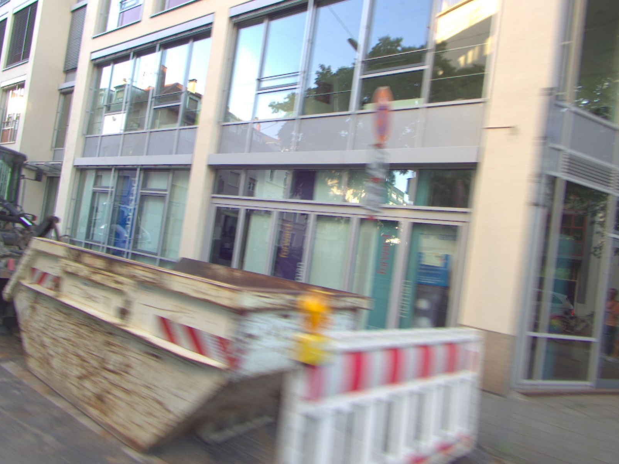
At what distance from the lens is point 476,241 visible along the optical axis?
18.4 feet

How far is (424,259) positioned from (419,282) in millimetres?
400

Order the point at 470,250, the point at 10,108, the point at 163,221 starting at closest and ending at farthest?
the point at 470,250
the point at 163,221
the point at 10,108

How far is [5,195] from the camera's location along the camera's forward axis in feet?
24.4

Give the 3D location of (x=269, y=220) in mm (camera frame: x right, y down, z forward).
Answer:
(-850, -238, 8111)

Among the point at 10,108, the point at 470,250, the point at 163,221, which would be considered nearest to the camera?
the point at 470,250

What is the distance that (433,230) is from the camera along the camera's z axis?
20.9ft

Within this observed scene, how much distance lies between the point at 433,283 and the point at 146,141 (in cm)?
828

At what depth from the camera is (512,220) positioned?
17.7 feet

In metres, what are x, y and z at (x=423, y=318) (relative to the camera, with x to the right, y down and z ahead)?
(1.84, 1.36, 6.29)

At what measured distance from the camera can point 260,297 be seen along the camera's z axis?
14.0 feet

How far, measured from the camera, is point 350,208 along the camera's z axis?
695cm

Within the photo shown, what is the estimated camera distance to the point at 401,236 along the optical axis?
21.0 ft

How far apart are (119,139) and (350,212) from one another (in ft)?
26.4

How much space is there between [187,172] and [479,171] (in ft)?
22.2

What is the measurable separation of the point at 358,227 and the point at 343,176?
3.40 feet

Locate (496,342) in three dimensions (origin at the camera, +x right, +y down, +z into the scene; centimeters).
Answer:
(256, 145, 531)

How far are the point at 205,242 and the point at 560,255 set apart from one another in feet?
22.4

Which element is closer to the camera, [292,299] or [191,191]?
[292,299]

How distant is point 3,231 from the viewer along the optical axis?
641cm

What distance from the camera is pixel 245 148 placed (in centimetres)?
844

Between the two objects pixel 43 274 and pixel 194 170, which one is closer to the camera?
pixel 43 274

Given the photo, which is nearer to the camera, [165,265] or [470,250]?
[470,250]
